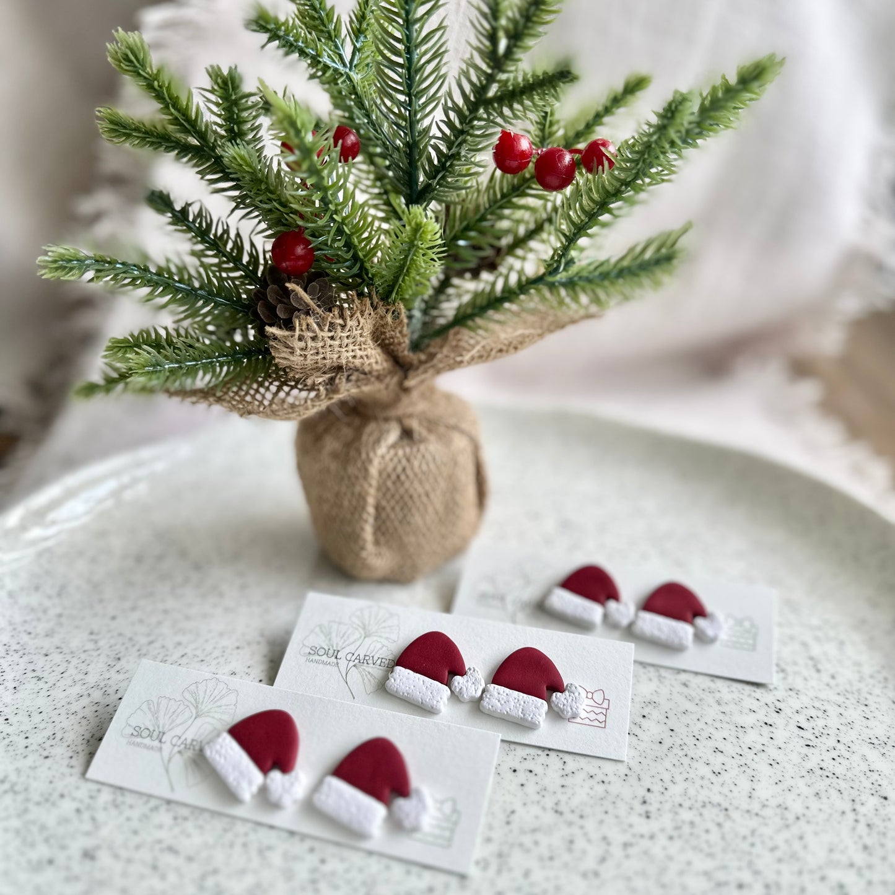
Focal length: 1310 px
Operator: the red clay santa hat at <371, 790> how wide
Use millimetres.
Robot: The estimated width of the red clay santa hat at <371, 790> is 24 mm.
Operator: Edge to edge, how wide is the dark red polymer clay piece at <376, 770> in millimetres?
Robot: The width across the dark red polymer clay piece at <376, 770> works out to 16 mm.
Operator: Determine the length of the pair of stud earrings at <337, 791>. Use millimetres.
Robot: Measured along its longest side, the pair of stud earrings at <337, 791> is about 51 mm.
